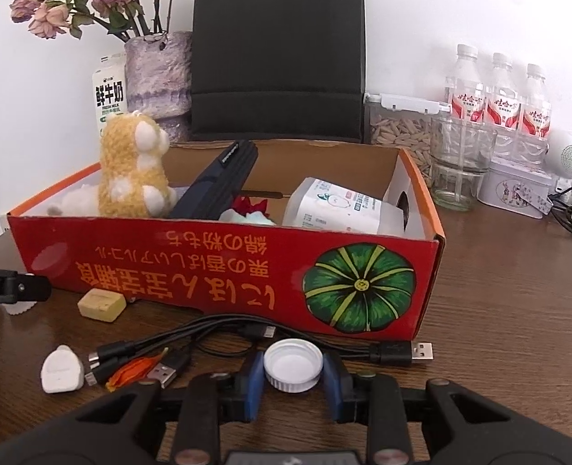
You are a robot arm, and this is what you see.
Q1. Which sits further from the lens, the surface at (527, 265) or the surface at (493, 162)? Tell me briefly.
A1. Probably the surface at (493, 162).

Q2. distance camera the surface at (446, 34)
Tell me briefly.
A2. Somewhere near 43.5 centimetres.

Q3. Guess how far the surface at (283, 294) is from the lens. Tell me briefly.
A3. Roughly 18.5 centimetres.

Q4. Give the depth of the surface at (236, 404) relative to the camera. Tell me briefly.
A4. 8.5 centimetres from the camera.

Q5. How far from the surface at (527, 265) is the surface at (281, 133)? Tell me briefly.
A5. That's roughly 35.9 centimetres.

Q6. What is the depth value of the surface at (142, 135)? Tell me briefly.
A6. Somewhere near 23.4 centimetres.

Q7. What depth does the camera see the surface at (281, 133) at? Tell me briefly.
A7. Roughly 47.3 centimetres.

